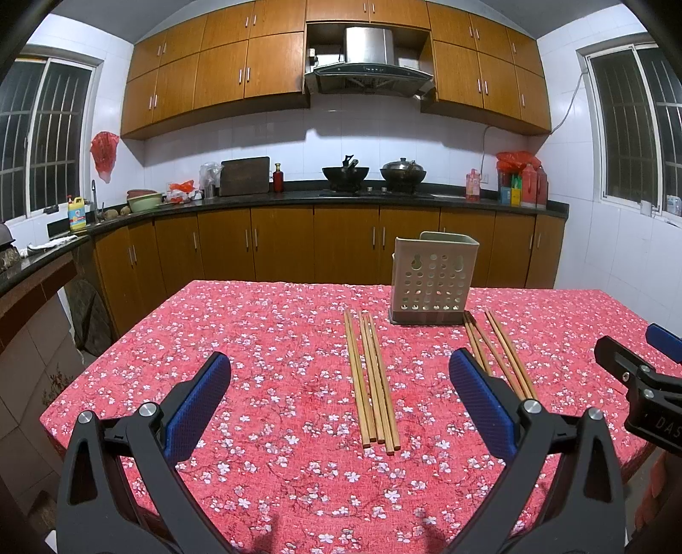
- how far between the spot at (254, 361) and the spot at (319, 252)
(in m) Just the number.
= 1.26
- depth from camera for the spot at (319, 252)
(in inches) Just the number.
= 61
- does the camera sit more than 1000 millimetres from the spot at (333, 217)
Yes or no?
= Yes
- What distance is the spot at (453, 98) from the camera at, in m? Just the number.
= 1.40
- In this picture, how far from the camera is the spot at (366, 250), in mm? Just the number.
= 1555
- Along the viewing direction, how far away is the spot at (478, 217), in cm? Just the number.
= 149
